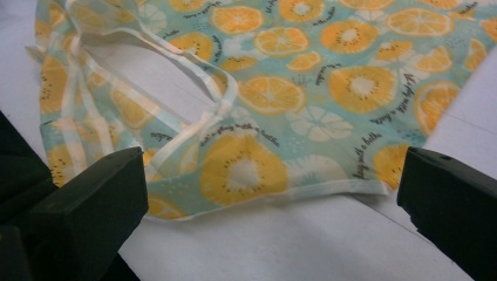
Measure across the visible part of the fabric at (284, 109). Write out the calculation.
Physical size ≈ 27.9 cm
Edge pixels: (41, 109), (444, 109)
Size in pixels = 444 - 41 = 403 px
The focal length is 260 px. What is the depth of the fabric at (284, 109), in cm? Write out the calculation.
Distance = focal length * physical size / size in pixels = 260 * 27.9 / 403 = 18.0 cm
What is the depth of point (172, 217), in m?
0.134
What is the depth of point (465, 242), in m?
0.065
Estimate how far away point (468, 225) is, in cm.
6.4
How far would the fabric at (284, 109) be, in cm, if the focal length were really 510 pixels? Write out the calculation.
Distance = focal length * physical size / size in pixels = 510 * 27.9 / 403 = 35.3 cm
